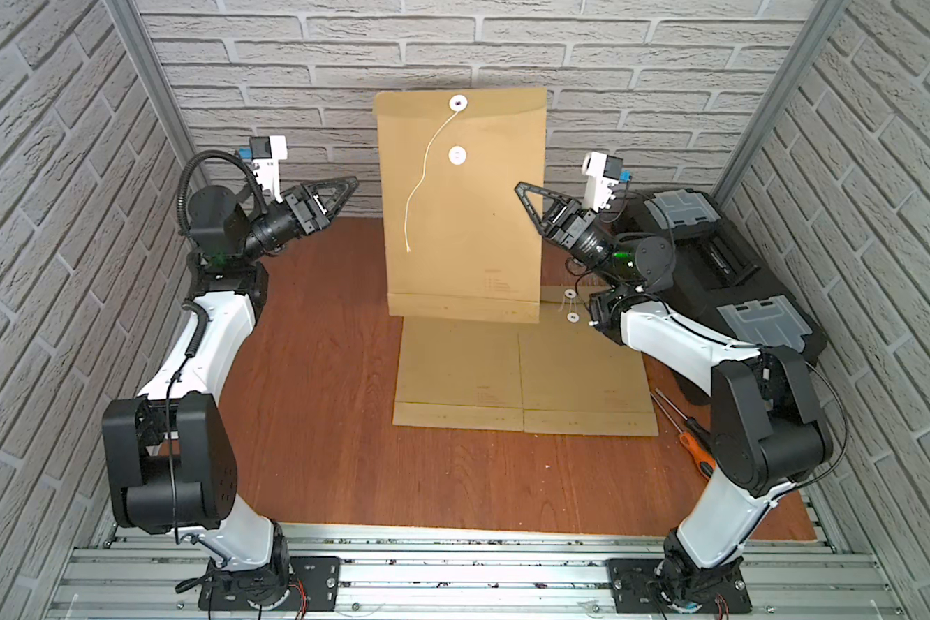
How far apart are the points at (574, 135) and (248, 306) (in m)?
0.780
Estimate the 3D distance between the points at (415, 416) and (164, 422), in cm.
50.8
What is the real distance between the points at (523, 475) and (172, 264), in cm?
82.0
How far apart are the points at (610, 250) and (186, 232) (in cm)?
54.7
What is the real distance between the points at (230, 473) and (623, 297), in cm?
52.0
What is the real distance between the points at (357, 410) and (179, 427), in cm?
50.8
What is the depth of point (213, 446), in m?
0.451
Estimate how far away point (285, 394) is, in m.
0.954
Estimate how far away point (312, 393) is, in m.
0.959
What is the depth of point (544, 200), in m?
0.710
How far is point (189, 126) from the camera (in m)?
1.060
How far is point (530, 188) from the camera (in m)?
0.704
